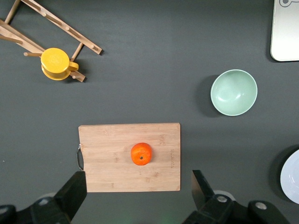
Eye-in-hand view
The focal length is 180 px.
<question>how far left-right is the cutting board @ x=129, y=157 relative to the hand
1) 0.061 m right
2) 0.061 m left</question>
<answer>2</answer>
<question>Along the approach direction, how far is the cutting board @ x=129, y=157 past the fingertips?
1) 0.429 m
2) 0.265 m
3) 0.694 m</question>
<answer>1</answer>
